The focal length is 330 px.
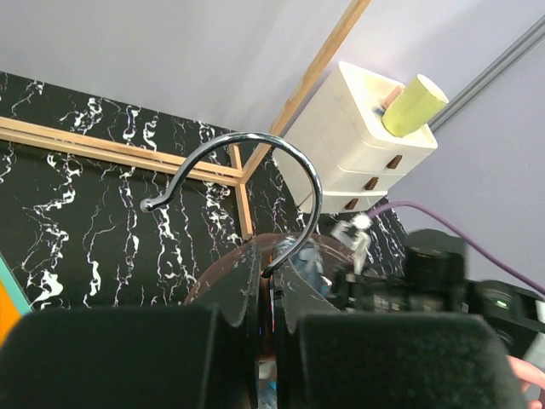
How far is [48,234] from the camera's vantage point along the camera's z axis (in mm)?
473

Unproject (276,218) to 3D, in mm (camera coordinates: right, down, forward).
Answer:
(6, 24, 735)

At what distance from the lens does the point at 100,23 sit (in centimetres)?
56.4

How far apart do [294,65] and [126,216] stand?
470 millimetres

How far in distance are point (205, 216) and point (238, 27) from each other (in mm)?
365

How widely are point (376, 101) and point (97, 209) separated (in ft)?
2.05

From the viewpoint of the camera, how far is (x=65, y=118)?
605 mm

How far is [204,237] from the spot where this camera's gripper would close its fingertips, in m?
0.48

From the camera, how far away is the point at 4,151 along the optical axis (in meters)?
0.51

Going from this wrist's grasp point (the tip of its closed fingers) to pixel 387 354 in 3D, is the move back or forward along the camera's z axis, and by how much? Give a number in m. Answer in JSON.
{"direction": "back", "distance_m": 0.113}

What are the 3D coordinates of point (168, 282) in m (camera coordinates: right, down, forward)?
(-0.167, 0.118, 0.524)

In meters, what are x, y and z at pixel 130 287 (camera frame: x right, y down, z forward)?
(-0.212, 0.119, 0.489)

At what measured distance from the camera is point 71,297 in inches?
17.39

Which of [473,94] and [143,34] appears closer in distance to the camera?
[143,34]

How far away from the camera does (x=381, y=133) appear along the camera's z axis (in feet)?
2.18

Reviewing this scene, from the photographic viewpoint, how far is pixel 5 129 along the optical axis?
50.9 cm

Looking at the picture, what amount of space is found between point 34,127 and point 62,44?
0.17 meters

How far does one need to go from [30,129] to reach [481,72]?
103.9 cm

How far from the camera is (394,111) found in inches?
26.83

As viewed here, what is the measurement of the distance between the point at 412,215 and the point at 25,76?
102.1 centimetres

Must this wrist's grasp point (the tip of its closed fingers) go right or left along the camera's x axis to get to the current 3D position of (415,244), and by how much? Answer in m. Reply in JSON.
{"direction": "right", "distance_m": 0.164}

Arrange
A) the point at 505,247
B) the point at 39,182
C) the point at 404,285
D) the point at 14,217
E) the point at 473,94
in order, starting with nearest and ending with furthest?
the point at 404,285 → the point at 14,217 → the point at 39,182 → the point at 505,247 → the point at 473,94

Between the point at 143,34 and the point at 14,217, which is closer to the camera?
the point at 14,217

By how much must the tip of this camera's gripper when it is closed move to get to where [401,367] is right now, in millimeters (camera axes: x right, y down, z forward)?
(15, -3, -116)

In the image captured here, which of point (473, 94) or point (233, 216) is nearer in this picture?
point (233, 216)

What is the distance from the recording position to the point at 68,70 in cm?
61.9

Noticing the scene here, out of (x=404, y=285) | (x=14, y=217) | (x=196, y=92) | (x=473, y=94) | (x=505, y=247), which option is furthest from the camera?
(x=473, y=94)
